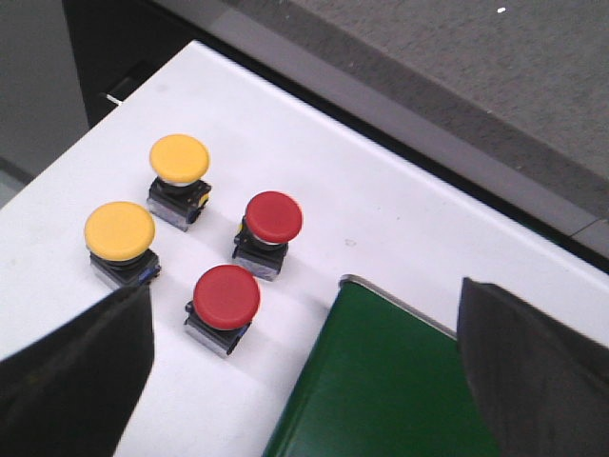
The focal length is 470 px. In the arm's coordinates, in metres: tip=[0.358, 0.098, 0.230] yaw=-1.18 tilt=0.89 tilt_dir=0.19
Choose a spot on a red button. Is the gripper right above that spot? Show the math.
Red button: pixel (226, 292)
Going straight down, the gripper lands at: (208, 422)
Gap right in the picture ≈ -0.004 m
Gap up in the picture ≈ 0.060 m
Picture right, in the arm's axes = (cos(yaw), sin(yaw)) = (cos(-1.18), sin(-1.18)) = (0.381, -0.925)
Picture up, in the arm's axes = (-sin(yaw), cos(yaw)) = (0.925, 0.381)
Move = gap right * picture right + gap up * picture up = -0.004 * (0.381, -0.925) + 0.060 * (0.925, 0.381) = (0.054, 0.027) m
Goal = tip + move = (0.358, 0.098) + (0.054, 0.027) = (0.412, 0.125) m
Length of the move = sqrt(0.054^2 + 0.027^2) = 0.060 m
Lined up (within 0.02 m)? 0.060 >= 0.02, so no
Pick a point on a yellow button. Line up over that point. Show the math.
Yellow button: pixel (119, 228)
Going straight down, the gripper lands at: (208, 422)
Gap right in the picture ≈ -0.069 m
Gap up in the picture ≈ 0.092 m
Picture right, in the arm's axes = (cos(yaw), sin(yaw)) = (cos(-1.18), sin(-1.18)) = (0.381, -0.925)
Picture up, in the arm's axes = (-sin(yaw), cos(yaw)) = (0.925, 0.381)
Move = gap right * picture right + gap up * picture up = -0.069 * (0.381, -0.925) + 0.092 * (0.925, 0.381) = (0.059, 0.099) m
Goal = tip + move = (0.358, 0.098) + (0.059, 0.099) = (0.417, 0.197) m
Length of the move = sqrt(0.059^2 + 0.099^2) = 0.115 m
Already lined up (within 0.02 m)? 0.115 >= 0.02, so no
